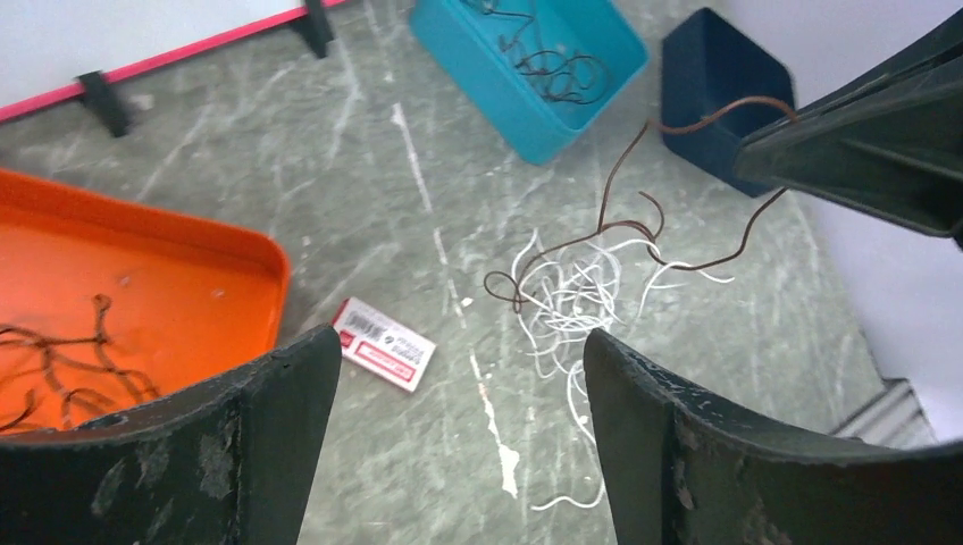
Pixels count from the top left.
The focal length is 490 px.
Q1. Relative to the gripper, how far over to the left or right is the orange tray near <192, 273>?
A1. 174 mm to the left.

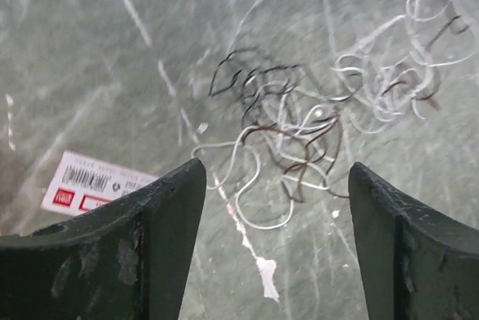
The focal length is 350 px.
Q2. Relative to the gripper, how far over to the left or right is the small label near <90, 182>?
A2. 125 mm to the left.

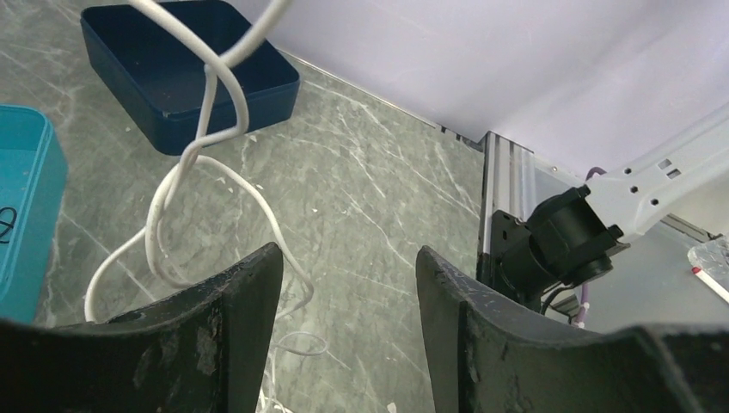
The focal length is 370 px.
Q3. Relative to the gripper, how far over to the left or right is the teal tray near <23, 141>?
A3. 307 mm to the left.

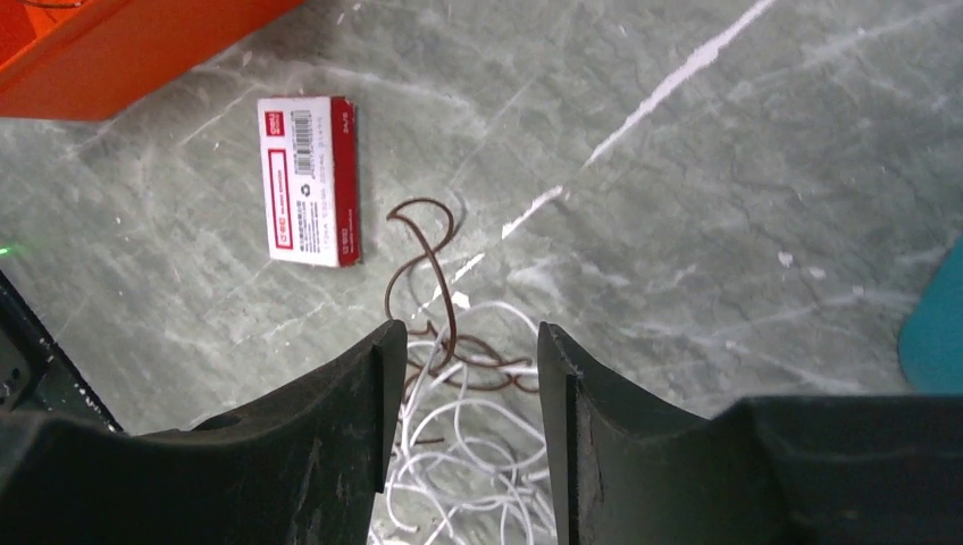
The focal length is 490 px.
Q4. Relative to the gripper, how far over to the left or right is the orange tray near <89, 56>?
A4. 156 mm to the left.

